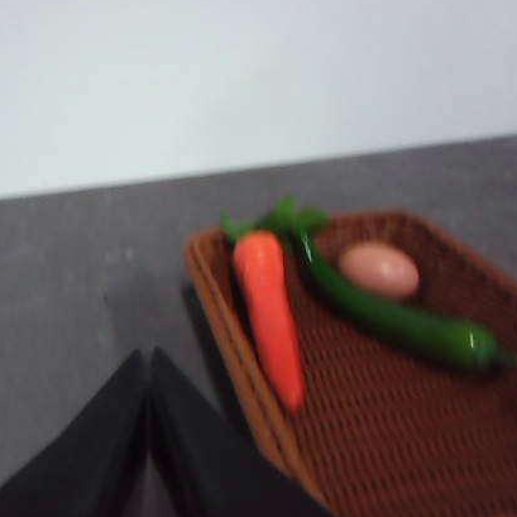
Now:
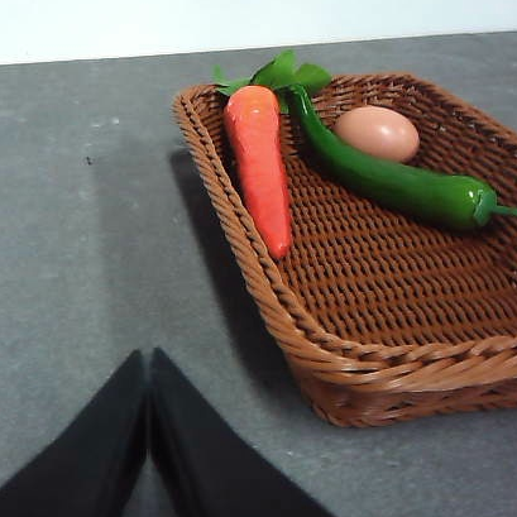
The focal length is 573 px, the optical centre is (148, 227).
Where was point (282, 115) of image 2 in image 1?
[286, 256]
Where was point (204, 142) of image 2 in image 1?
[213, 292]
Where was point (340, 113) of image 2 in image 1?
[342, 250]
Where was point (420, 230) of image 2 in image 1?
[426, 373]
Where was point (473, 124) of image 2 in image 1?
[468, 267]
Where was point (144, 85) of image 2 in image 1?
[155, 213]
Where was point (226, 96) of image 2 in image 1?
[233, 242]
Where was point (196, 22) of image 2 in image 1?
[201, 148]
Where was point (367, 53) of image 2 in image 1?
[364, 169]
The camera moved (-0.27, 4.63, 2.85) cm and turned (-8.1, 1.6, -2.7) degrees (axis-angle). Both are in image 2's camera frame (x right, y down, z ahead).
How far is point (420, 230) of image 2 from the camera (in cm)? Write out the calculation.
Match in image 1: (426, 373)
Lens distortion: small
With the camera's turn undone = (426, 373) rotated by (8.1, -1.6, 2.7) degrees = (394, 300)
Disparity in y = 300 − 230 = 70 px
Pixels from centre = 300 − 227 = 73 px
Depth = (focal length × move down − pixels from centre × move ahead) ÷ disparity = (573 × 4.63 − 73 × 2.85) ÷ 70 = (2652.99 − 208.05) ÷ 70 = 2444.94 ÷ 70 = 34.9 cm
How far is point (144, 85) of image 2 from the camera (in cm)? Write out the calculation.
Match in image 1: (155, 213)
Lens distortion: small
With the camera's turn undone = (155, 213) rotated by (8.1, -1.6, 2.7) degrees = (142, 131)
Disparity in y = 131 − 85 = 46 px
Pixels from centre = 131 − 227 = -96 px
Depth = (focal length × move down − pixels from centre × move ahead) ÷ disparity = (573 × 4.63 − (-96) × 2.85) ÷ 46 = (2652.99 − (-273.6)) ÷ 46 = 2926.59 ÷ 46 = 63.6 cm
